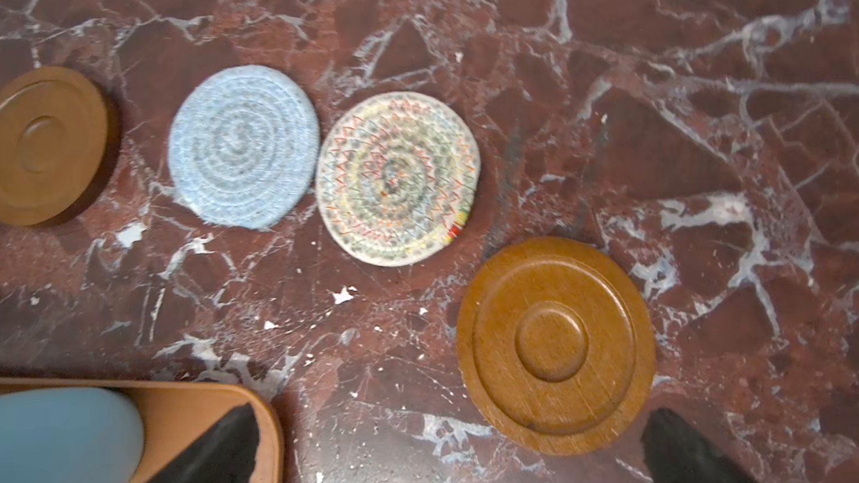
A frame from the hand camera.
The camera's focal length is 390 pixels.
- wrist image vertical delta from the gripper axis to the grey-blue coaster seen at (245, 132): 7mm up.
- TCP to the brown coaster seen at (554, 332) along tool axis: 108mm.
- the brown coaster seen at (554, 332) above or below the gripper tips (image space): Above.
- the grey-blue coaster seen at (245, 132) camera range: 267mm.
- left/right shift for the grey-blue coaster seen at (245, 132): 132mm to the left.
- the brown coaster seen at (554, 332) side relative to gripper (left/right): Right.
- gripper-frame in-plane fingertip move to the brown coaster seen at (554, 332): 66mm to the right, 78mm down.
